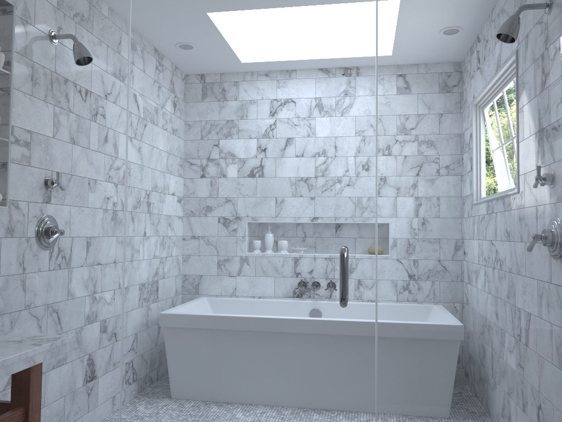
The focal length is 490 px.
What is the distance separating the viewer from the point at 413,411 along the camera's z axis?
4306 millimetres

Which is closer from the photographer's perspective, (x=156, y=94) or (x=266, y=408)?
(x=266, y=408)

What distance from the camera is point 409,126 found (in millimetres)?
6185

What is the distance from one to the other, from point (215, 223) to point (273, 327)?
1766mm

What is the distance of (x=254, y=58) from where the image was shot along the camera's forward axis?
6.47m

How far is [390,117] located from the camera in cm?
624

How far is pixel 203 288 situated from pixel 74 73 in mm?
2774

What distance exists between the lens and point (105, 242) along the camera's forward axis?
4830 millimetres

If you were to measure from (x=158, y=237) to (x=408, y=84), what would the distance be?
373 cm

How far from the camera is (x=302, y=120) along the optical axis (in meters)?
6.30

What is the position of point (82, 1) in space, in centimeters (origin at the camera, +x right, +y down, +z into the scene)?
(-231, -243, 565)

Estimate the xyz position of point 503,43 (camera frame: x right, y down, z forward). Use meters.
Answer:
(2.51, -1.88, 5.48)

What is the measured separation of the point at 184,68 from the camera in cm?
658

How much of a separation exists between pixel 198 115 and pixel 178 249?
6.17ft

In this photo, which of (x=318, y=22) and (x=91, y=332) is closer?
(x=91, y=332)

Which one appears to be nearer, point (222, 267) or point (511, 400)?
point (511, 400)

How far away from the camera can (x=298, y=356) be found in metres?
4.44

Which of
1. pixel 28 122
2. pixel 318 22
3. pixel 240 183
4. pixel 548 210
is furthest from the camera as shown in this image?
pixel 318 22

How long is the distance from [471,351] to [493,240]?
1168 mm

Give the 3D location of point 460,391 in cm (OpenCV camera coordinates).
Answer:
(179, 180, 485)

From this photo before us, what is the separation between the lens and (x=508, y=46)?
539 centimetres

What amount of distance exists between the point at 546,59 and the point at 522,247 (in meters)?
1.95

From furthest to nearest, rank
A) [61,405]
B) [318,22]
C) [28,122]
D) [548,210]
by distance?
[318,22] → [28,122] → [548,210] → [61,405]
